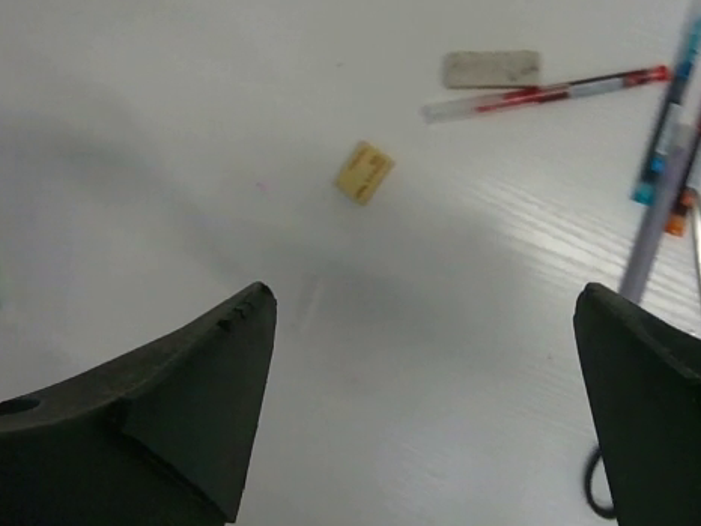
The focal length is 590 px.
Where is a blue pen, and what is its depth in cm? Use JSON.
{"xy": [680, 90], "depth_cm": 34.1}
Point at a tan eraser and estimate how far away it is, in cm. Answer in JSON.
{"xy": [364, 170], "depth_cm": 34.5}
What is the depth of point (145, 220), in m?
0.367
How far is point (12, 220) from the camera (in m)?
0.374
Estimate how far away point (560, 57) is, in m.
0.350
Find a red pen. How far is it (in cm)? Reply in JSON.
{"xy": [545, 95], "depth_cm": 34.4}
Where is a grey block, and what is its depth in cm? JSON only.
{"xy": [492, 68], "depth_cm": 34.3}
